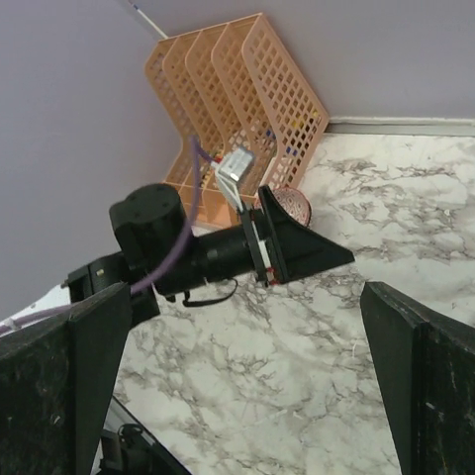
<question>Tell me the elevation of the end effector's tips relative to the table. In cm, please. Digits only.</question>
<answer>47</answer>
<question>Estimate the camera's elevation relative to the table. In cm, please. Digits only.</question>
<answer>58</answer>
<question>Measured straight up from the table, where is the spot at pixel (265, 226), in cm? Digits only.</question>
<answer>30</answer>
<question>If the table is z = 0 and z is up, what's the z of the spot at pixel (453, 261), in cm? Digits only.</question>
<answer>0</answer>
